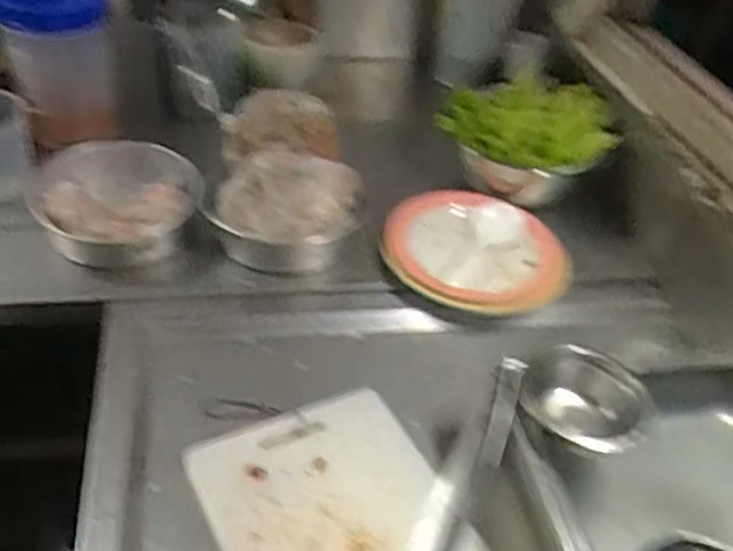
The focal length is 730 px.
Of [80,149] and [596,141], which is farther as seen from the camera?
[596,141]

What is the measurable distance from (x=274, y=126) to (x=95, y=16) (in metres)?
0.402

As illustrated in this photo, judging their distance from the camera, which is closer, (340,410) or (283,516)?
(283,516)

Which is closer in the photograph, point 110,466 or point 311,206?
point 110,466

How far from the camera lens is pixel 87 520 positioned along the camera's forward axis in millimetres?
685

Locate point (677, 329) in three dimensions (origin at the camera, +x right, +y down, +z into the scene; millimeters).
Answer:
(442, 77, 1030)

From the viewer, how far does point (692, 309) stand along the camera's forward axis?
1025 mm

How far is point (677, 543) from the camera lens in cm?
63.5

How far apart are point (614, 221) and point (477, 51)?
2.355ft

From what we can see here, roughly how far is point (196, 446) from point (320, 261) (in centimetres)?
32.6

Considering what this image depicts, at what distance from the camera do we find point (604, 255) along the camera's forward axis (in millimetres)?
1126

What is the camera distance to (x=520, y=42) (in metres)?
1.372

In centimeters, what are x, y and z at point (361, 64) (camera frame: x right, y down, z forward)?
(-1.2, -49.1, 169.0)

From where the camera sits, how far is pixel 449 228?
1063mm

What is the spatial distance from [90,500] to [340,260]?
44.6cm

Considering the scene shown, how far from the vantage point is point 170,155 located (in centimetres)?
111.7

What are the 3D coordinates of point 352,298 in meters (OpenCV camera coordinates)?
(-0.020, 0.032, 1.005)

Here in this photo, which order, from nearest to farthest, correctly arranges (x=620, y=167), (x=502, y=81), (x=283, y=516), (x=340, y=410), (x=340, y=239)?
(x=283, y=516) → (x=340, y=410) → (x=340, y=239) → (x=620, y=167) → (x=502, y=81)

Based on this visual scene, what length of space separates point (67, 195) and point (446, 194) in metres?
0.566

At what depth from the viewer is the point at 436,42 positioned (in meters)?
1.631

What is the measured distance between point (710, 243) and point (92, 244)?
849 millimetres

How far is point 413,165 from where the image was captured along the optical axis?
141.6 centimetres

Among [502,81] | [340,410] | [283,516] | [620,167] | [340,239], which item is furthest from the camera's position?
[502,81]
